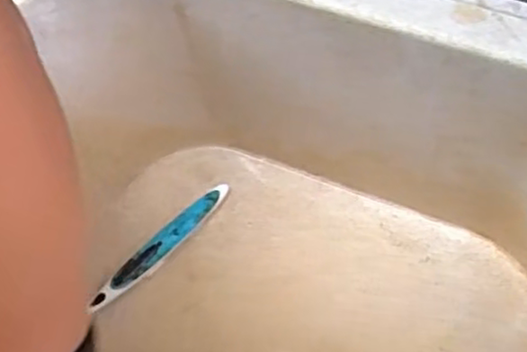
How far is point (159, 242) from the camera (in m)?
0.495
